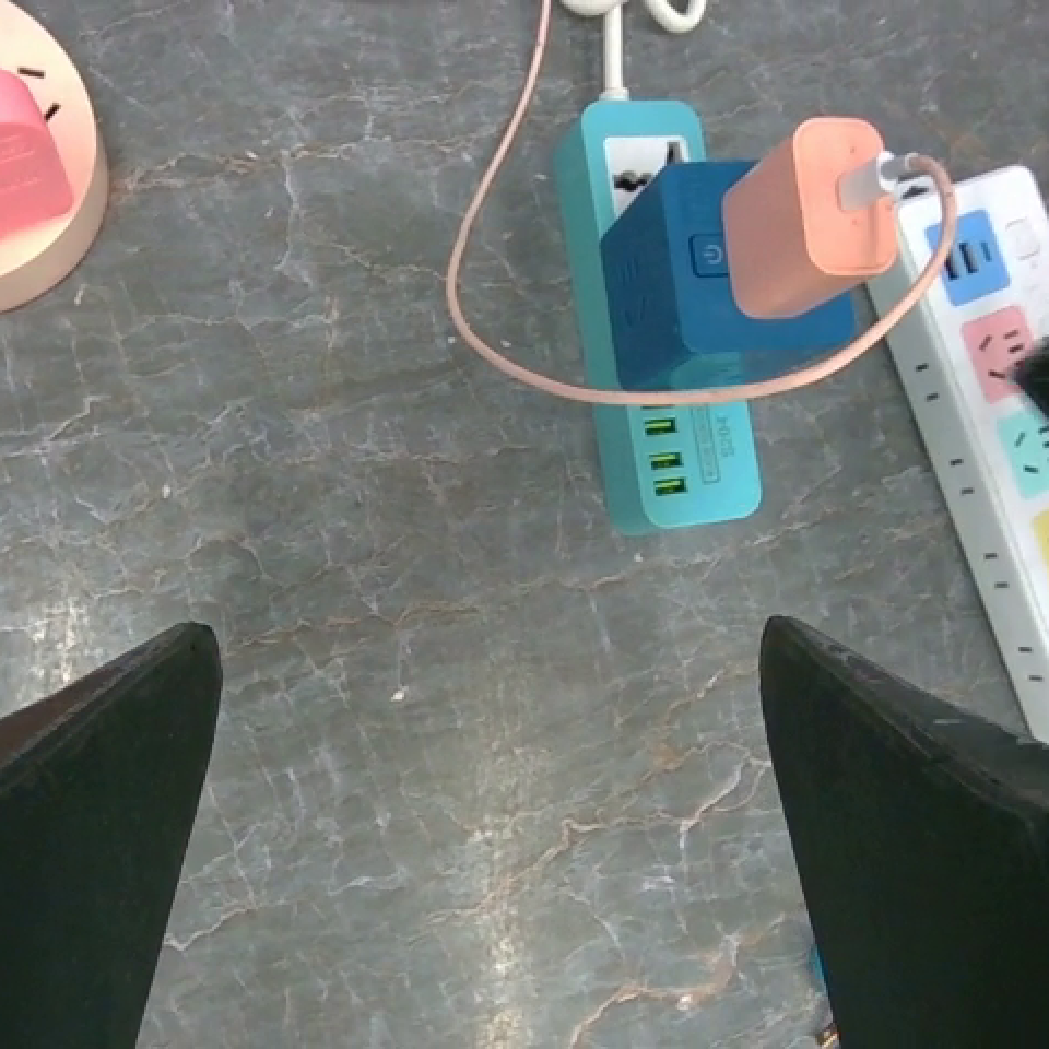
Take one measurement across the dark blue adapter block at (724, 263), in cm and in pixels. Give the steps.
True size ≈ 6.8 cm
Endpoints: (711, 162), (741, 381)
Apparent size = sqrt((741 - 711)^2 + (381 - 162)^2) = 221 px
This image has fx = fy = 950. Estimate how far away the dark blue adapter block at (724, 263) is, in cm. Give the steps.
Distance from the camera = focal length * true size / apparent size = 950 * 6.8 / 221 = 29.2 cm
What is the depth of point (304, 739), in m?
0.325
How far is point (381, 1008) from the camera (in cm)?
32.5
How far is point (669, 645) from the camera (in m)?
0.365
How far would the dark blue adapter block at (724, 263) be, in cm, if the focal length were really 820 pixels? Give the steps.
Distance from the camera = focal length * true size / apparent size = 820 * 6.8 / 221 = 25.2 cm
